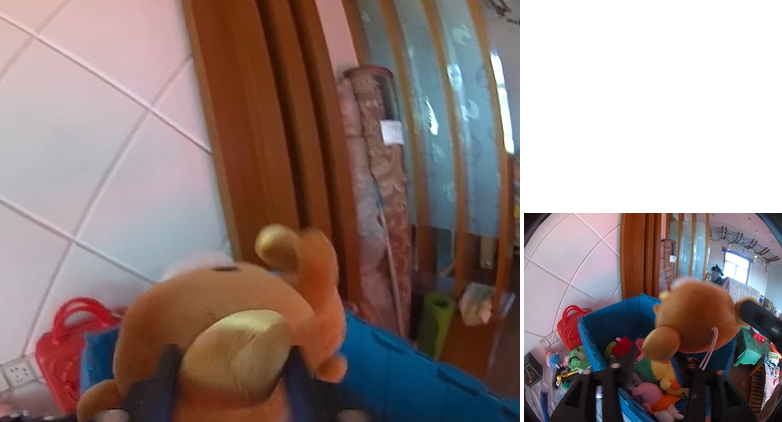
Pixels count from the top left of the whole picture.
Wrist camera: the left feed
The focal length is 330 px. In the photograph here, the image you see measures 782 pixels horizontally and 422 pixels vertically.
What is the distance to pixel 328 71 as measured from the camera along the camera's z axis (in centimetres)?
109.5

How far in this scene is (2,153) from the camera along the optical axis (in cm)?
66.1

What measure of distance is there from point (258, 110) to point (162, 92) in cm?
28.8

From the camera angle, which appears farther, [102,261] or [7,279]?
[102,261]

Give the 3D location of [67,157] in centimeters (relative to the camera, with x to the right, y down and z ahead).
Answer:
(-49.9, -15.9, 77.2)

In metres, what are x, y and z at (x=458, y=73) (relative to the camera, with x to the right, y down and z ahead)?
(0.843, -0.615, 1.153)

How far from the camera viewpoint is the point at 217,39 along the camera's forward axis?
891 millimetres

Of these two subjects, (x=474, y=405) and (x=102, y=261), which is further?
(x=102, y=261)

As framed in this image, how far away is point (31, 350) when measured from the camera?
70.0 centimetres

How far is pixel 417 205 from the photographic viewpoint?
4.736 feet

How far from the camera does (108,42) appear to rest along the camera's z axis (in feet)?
2.653

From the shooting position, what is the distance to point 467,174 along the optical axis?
4.113 feet

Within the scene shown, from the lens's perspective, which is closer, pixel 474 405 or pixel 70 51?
pixel 474 405

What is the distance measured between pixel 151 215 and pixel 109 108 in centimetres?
33.3

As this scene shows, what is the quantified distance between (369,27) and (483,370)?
5.528ft

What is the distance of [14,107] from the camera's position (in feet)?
2.201

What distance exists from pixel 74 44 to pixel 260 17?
21.87 inches
